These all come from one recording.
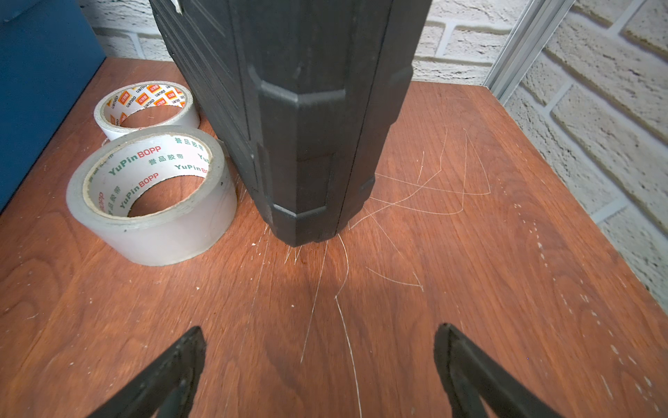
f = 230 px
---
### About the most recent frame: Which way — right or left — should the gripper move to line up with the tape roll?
Left

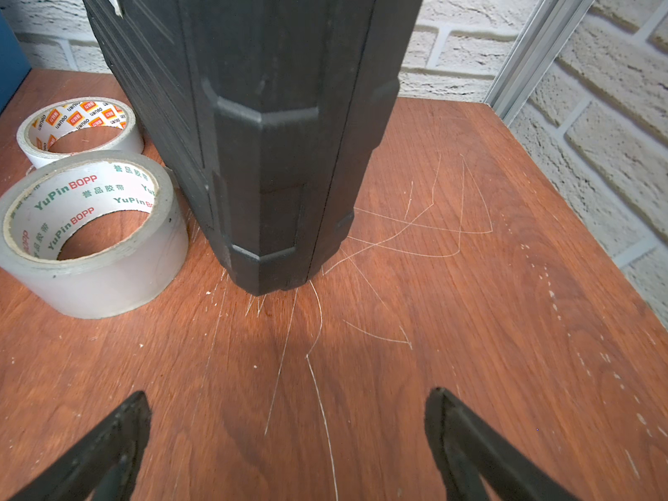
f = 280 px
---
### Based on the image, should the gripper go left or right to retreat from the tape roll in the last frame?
Right

